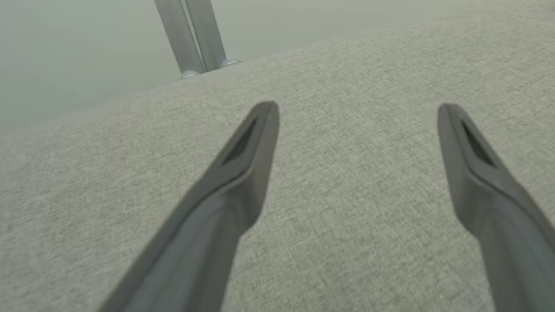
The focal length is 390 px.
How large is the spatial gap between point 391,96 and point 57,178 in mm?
190

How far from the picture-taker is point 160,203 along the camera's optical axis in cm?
19.4

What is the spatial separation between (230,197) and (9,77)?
61.0 centimetres

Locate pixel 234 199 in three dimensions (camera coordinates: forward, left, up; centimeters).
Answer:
(8.1, 0.8, -0.8)

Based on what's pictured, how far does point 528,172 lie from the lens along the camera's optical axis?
0.511ft

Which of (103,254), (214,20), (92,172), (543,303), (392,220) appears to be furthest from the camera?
(214,20)

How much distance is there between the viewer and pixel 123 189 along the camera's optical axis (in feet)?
0.686

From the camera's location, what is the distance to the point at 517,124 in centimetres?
18.0

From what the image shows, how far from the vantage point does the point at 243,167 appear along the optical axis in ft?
0.273

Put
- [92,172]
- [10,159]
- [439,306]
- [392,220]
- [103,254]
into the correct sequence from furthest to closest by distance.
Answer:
[10,159], [92,172], [103,254], [392,220], [439,306]

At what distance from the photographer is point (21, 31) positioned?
0.541 meters

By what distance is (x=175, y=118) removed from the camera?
260mm

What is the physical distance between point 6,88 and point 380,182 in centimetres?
58.4

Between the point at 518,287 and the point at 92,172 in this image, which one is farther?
the point at 92,172

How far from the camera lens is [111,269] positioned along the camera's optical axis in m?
0.170

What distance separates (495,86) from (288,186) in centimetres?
13.8

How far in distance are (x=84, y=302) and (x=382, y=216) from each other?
0.116 m

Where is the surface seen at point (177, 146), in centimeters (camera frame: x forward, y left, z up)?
(22.9, 5.4, 0.6)

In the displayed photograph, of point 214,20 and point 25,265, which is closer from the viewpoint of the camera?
point 25,265

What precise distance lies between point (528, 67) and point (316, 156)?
0.153 metres

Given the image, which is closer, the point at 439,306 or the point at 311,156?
the point at 439,306

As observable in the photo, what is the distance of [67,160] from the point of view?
0.244 meters

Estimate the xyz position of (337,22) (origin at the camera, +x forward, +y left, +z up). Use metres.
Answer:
(0.670, -0.107, 0.243)
